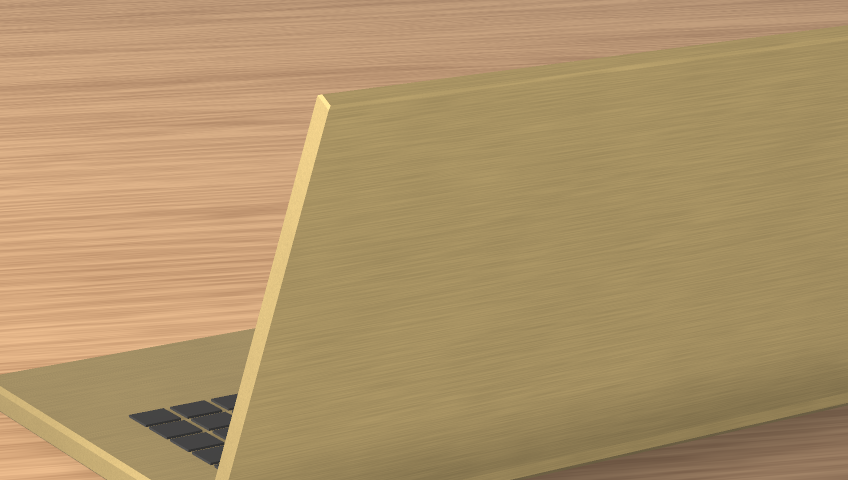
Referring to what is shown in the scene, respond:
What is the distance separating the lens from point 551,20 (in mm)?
2094

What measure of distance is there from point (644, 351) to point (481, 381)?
0.076 m

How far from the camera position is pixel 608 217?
947 millimetres

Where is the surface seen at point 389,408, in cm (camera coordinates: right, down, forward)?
(-1.3, 6.2, 95.8)

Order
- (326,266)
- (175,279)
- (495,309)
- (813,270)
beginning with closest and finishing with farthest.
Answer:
(326,266)
(495,309)
(813,270)
(175,279)

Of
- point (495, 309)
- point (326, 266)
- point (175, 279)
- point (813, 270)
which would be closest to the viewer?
point (326, 266)

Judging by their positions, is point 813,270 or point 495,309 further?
point 813,270

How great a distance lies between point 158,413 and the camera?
1.078 m

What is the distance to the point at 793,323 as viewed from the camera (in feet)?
3.460

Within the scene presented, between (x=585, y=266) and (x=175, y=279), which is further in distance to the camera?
(x=175, y=279)

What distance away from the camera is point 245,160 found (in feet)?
5.271

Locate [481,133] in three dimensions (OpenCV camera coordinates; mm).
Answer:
(19, -36, 882)

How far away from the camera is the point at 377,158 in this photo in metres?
0.864

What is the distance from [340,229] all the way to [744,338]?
0.760 ft

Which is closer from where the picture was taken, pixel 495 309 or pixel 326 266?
pixel 326 266

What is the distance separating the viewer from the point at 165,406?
3.578ft

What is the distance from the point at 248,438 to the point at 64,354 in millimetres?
299

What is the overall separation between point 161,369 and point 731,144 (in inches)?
12.12

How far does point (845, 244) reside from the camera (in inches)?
40.77

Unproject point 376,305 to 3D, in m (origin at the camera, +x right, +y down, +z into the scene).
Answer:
(-0.017, 0.023, 0.915)

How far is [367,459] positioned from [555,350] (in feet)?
0.270

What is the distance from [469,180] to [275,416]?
0.369 ft

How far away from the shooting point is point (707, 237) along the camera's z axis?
38.82 inches
